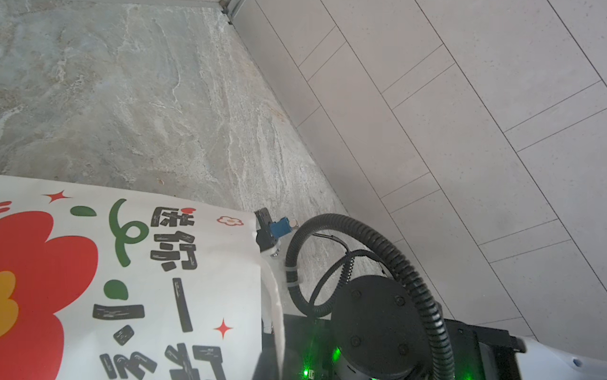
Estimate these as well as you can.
[request] Compute the norm of the vector from point (78,57) to point (196,114). (Unit: inches)
[reply] About 7.1 inches
[request] Estimate depth: point (0,58). (Unit: inches)
[reply] About 13.9 inches
[request] I want to know how far point (78,57) is from the camera. (Unit: inches)
[reply] About 16.6 inches
[request] From this vantage point, how far off is point (63,345)? (Unit: inches)
[reply] About 5.9 inches
